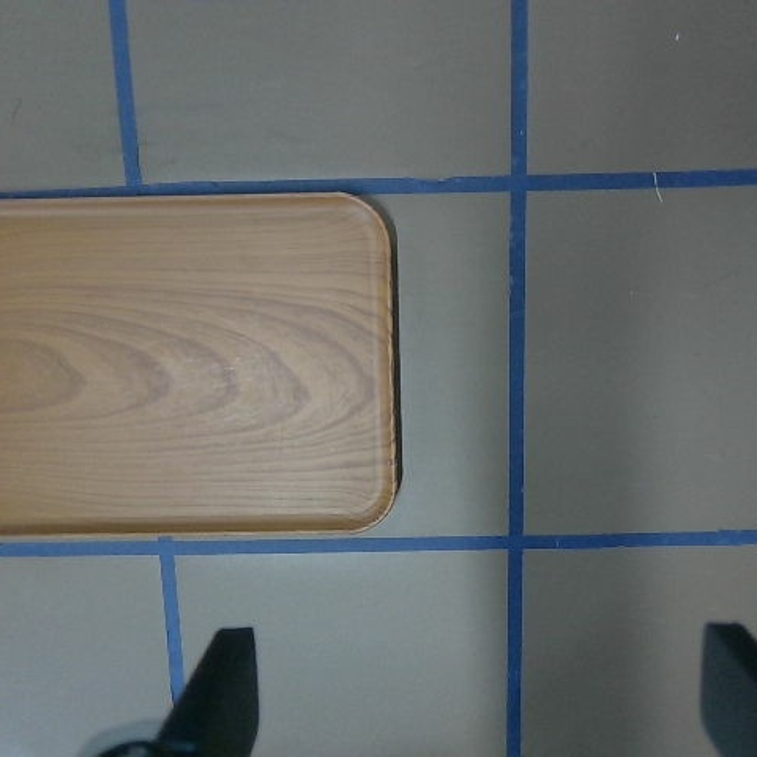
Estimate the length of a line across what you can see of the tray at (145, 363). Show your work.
Actual size ≈ 22.5 cm
Opposite edges: (150, 197), (156, 531)
Apparent size = √((156 - 150)² + (531 - 197)²) = 334 px
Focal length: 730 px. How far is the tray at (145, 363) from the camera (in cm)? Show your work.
Distance from the camera = focal length · actual size / apparent size = 730 · 22.5 / 334 = 49.2 cm
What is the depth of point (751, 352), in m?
0.478
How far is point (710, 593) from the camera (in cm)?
51.0
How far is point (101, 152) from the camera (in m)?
0.458
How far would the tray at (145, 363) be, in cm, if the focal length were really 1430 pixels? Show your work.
Distance from the camera = focal length · actual size / apparent size = 1430 · 22.5 / 334 = 96.3 cm
